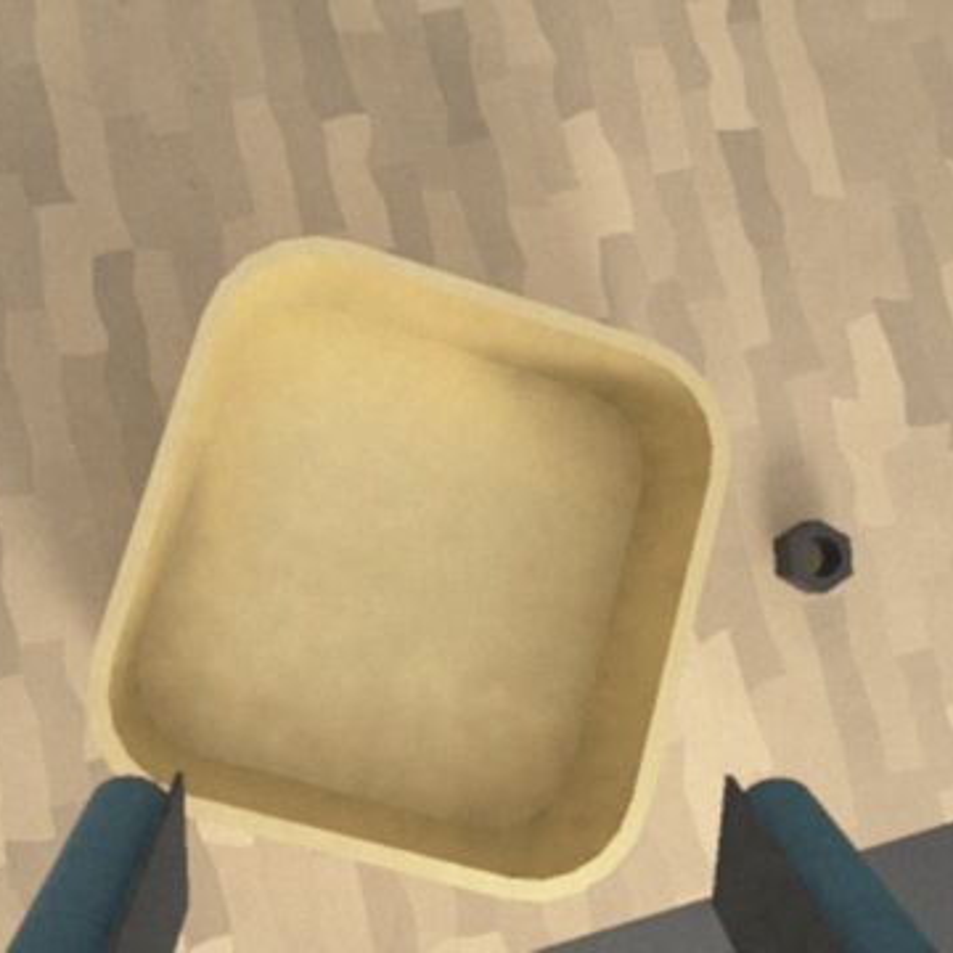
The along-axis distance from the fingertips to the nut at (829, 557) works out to 15.6 centimeters.
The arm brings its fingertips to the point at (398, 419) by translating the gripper 0.5 centimeters to the left, 3.0 centimeters up and 15.6 centimeters forward.
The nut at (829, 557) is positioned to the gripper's right.
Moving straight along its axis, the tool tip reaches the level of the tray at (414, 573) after 14.2 centimeters.
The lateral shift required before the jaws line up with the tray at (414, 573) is 0.1 centimeters to the left.
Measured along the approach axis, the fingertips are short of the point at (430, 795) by 12.2 centimeters.
